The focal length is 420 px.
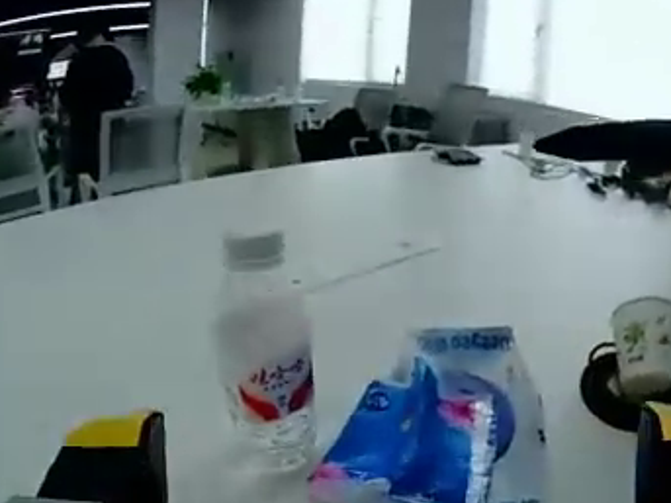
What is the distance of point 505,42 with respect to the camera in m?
2.414

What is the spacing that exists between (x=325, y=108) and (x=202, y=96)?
43.95 inches

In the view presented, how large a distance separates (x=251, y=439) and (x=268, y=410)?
3.7 cm

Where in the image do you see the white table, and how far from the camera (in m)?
[75, 325], 0.413 m

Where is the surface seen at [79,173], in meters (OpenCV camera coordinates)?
(-1.543, -0.442, 2.093)

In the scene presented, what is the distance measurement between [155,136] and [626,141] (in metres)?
1.918

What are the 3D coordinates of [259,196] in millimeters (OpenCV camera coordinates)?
(-162, -114, 861)

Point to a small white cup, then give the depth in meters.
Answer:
[642, 341], 0.288 meters

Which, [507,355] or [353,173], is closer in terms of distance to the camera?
[507,355]

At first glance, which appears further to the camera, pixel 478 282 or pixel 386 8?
pixel 386 8

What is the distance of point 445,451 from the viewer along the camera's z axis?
0.239 metres

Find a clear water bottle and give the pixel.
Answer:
(265,374)

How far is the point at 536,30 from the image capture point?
2.200 metres

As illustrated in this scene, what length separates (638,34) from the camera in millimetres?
1661

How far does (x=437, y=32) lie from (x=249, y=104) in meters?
1.612

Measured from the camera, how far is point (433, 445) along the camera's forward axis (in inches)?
9.46

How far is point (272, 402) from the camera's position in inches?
8.98

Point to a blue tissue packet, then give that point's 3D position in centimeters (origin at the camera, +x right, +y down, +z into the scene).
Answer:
(439, 433), at (6.7, 12.4, 25.5)

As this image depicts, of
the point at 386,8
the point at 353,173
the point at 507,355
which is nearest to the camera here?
the point at 507,355

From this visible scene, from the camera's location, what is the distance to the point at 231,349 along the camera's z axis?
21.7 centimetres

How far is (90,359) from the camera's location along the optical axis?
1.194 ft
